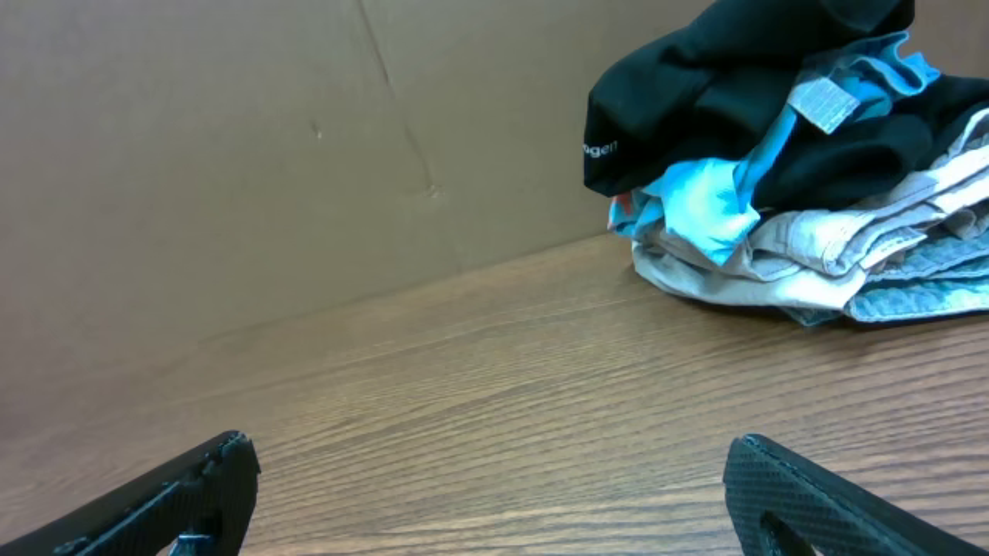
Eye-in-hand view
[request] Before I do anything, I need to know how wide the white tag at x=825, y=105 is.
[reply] ~40 mm
